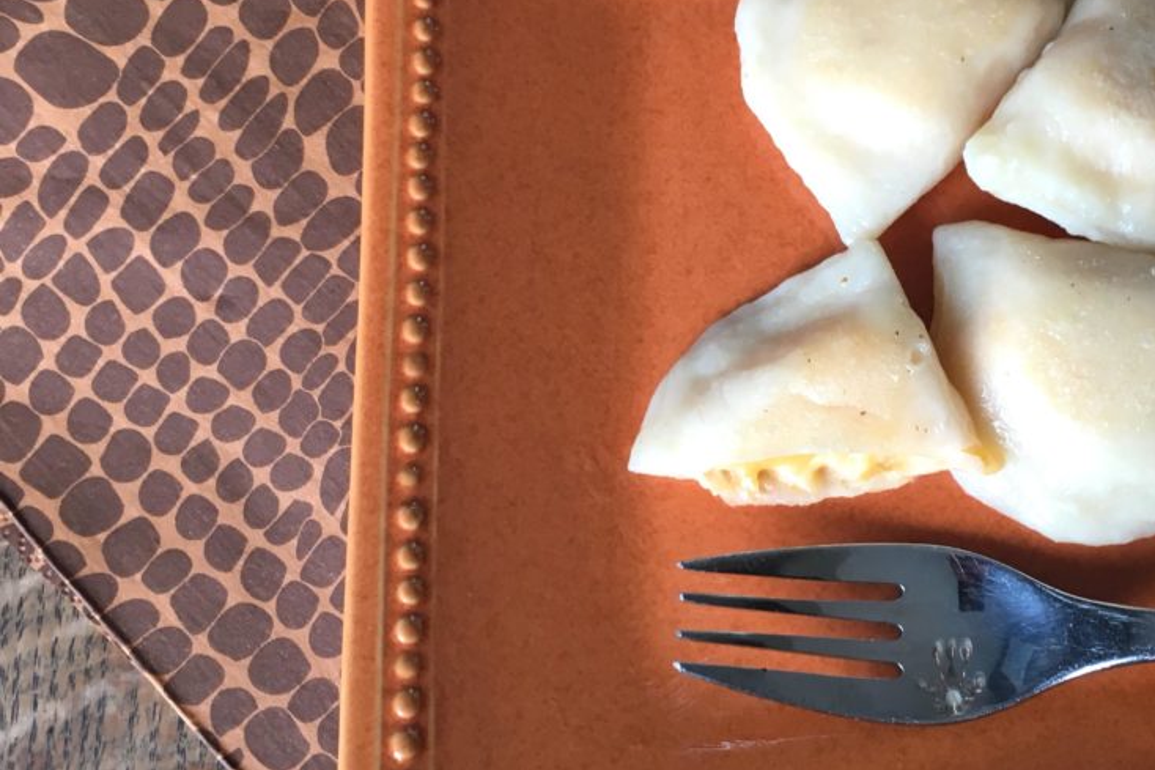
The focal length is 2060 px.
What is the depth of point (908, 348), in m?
0.357
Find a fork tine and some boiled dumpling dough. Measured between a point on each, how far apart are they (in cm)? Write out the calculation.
Fork tine: pixel (808, 690), depth ~ 35.4 cm
Boiled dumpling dough: pixel (1116, 377), depth ~ 35.3 cm
Offset across the image ~ 7.5 cm
Depth offset = 35.4 - 35.3 = 0.1 cm
Distance = sqrt(offset across the image**2 + depth offset**2) = sqrt(7.5**2 + 0.1**2) = 7.5 cm
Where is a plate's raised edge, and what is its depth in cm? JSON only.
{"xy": [392, 381], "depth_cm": 36.0}
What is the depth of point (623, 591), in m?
0.364
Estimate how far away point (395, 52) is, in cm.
36.7
